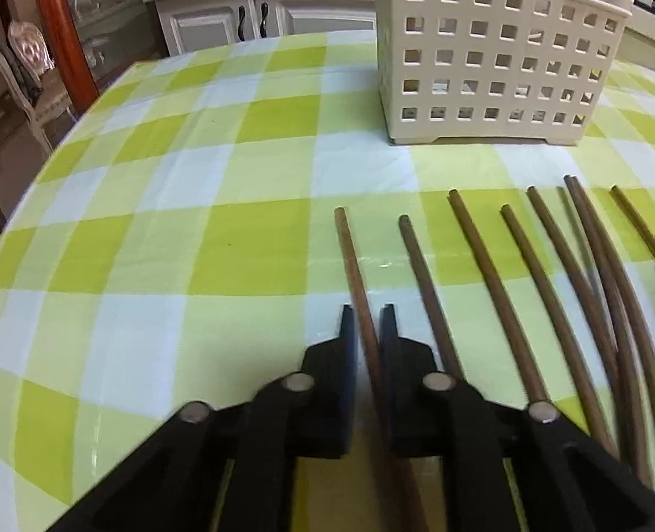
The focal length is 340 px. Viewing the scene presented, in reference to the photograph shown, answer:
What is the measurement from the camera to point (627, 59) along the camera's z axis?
296 millimetres

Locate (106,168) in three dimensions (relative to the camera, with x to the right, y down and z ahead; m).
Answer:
(-0.179, -0.071, 0.223)

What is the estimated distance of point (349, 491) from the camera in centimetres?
9.9

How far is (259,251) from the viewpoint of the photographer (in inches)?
6.30

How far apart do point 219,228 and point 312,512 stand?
137 mm

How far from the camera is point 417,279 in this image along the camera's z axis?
0.142 metres

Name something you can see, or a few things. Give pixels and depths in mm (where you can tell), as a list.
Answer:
- cream perforated utensil basket [486,29]: 127 mm
- green-checked tablecloth [159,179]: 203 mm
- chair [29,44]

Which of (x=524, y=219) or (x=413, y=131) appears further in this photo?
(x=413, y=131)

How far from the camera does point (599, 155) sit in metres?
0.176

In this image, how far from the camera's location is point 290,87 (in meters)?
0.253

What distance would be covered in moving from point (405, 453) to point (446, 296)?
0.083 m

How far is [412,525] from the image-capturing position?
89mm

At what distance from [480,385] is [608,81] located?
1.253 feet

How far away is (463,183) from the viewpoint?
0.560ft

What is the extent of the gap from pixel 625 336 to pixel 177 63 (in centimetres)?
48.2

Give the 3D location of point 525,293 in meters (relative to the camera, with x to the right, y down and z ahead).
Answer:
(0.084, 0.014, 0.130)

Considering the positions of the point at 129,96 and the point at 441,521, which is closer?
the point at 441,521

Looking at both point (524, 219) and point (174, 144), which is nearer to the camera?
point (524, 219)
